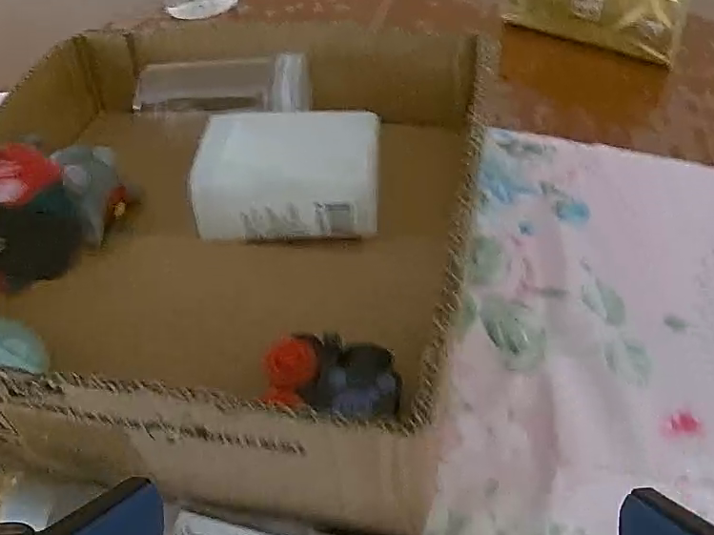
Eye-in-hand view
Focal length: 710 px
How wide is the white container at (x=266, y=175), for grasping purposes in centimeters? It measures about 8 cm.
Estimate the true distance between the cardboard box at (x=160, y=326) and the white container at (x=266, y=175). (in centimeters) About 8 cm.
How far from the camera would you say the cardboard box at (x=160, y=326) is in centimeters? 30 cm or so.
Work out how far the white container at (x=266, y=175) is from the camera's viewpoint. (in centimeters) Close to 31 cm.
